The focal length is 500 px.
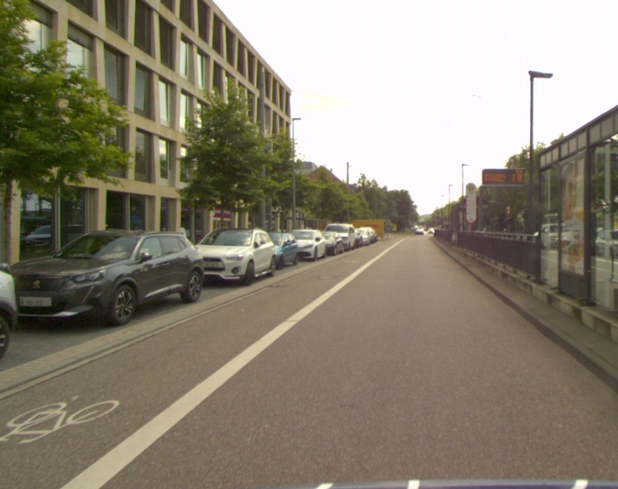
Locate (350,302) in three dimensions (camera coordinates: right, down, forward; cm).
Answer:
(108, 132, 1138)

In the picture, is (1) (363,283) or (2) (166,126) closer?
(1) (363,283)

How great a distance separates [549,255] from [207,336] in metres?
6.02

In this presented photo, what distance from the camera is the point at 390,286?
550 inches

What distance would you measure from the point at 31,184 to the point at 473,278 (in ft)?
38.4

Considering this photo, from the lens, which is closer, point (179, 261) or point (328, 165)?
point (179, 261)

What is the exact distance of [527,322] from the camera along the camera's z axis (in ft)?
24.1

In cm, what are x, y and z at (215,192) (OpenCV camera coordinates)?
(-376, -232, 2349)

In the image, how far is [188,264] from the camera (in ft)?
37.2

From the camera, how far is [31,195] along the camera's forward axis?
49.7 ft

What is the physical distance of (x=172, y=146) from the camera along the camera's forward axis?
34.7m

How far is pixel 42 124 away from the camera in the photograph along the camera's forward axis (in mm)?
12960

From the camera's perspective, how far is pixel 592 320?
6.07 metres

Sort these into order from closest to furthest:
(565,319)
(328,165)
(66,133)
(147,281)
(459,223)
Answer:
(565,319) < (147,281) < (66,133) < (459,223) < (328,165)

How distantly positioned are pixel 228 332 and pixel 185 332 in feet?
2.68

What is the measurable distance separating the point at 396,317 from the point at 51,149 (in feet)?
28.9

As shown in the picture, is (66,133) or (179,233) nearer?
(66,133)

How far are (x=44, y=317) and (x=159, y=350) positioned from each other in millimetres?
1805

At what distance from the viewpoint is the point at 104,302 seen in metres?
8.69

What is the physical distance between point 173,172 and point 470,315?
28.9 meters

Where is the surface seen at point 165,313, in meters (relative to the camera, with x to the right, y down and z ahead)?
(-2.71, 1.41, 11.03)

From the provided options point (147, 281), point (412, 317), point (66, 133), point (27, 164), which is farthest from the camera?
point (66, 133)

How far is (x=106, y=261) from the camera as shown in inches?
432
